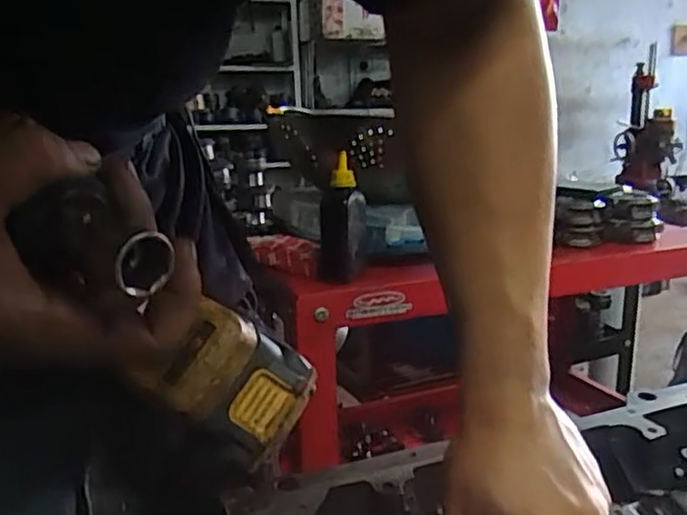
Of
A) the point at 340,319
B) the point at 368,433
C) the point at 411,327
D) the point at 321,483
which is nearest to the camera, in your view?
the point at 321,483

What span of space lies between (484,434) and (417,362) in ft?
2.884

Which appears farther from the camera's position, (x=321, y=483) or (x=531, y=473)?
(x=321, y=483)

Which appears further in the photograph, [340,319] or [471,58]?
[340,319]

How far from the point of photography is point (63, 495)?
0.409 m

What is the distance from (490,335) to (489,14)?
0.172 meters

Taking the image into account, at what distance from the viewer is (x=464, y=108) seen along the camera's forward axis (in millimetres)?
359

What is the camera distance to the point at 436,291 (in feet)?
2.313

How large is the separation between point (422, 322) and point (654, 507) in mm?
792

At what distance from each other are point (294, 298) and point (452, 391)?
1.686 ft

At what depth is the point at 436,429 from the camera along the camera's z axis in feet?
3.559

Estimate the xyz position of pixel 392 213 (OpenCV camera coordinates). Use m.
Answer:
(0.057, -0.052, 0.780)

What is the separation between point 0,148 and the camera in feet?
0.753

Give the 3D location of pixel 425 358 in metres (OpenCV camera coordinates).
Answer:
(0.154, 0.188, 1.246)

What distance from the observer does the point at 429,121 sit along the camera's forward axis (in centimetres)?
37.0

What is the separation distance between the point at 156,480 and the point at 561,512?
0.263 metres

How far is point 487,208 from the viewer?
0.366m

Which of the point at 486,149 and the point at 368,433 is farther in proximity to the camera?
the point at 368,433

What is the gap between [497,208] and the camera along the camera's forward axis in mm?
365

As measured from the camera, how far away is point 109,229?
26.5 cm

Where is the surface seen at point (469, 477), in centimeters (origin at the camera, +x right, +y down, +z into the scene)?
(7.0, 12.3, 37.2)

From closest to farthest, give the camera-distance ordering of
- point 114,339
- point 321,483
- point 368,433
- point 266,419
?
1. point 114,339
2. point 266,419
3. point 321,483
4. point 368,433

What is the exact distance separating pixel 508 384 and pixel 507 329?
0.031 m
